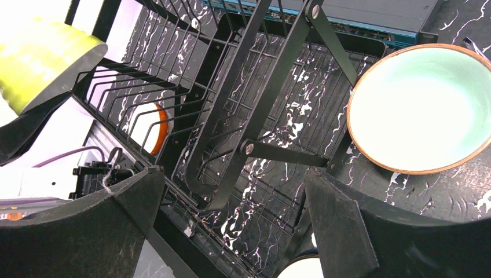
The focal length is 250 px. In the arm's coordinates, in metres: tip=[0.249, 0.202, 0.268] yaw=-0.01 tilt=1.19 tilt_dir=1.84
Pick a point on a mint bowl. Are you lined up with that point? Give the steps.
Mint bowl: at (422, 110)
Spot straight below the gripper: (340, 187)
Error right in the picture ≈ 0.104 m
Error up in the picture ≈ 0.062 m
Picture right, in the arm's axes = (cos(yaw), sin(yaw)) = (cos(-0.01), sin(-0.01)) = (1.000, -0.010)
Picture up, in the arm's axes = (-sin(yaw), cos(yaw)) = (0.010, 1.000)
Move = error right × picture right + error up × picture up = 0.104 × (1.000, -0.010) + 0.062 × (0.010, 1.000) = (0.105, 0.061) m
Target = tip + move = (0.249, 0.202) + (0.105, 0.061) = (0.354, 0.263) m
Length of the move = √(0.105² + 0.061²) = 0.121 m
Lined up (within 0.02 m)? 0.121 ≥ 0.02, so no
